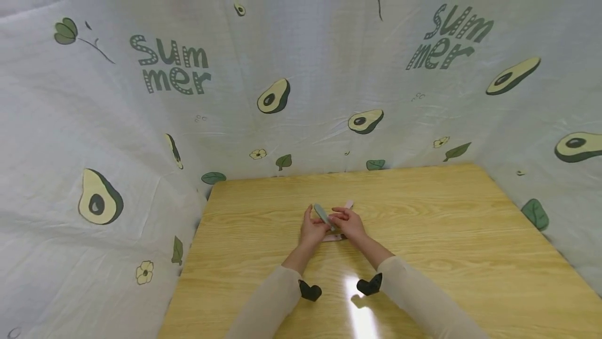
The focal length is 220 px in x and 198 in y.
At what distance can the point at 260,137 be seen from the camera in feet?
2.17

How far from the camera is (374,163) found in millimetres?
770

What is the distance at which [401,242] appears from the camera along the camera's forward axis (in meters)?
0.60

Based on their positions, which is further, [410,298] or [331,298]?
[331,298]

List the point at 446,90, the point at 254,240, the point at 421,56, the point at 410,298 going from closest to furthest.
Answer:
the point at 410,298 < the point at 421,56 < the point at 446,90 < the point at 254,240

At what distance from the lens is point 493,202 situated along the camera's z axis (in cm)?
67.9

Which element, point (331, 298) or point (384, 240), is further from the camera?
point (384, 240)

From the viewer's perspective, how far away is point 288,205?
732 mm

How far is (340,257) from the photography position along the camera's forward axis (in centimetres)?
58.6

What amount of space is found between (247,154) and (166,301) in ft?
1.61

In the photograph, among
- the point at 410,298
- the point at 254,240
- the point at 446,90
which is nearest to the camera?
the point at 410,298

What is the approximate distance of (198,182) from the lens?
0.74 metres

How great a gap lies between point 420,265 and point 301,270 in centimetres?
31.5

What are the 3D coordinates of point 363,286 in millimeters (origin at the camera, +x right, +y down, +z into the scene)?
(134, 273, 452)

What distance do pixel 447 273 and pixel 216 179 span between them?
79.5cm

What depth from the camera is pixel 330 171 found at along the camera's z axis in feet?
2.74

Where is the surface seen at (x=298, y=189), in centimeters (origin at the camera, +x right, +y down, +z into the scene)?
(-0.5, 7.8, 78.3)

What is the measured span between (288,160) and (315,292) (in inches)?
18.15

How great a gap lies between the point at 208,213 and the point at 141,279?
0.30 metres

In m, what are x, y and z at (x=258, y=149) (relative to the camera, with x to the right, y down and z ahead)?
(-0.138, -0.074, 0.707)

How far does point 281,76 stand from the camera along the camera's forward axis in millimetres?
519

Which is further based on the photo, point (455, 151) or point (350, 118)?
point (455, 151)

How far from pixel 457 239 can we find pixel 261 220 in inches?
22.64
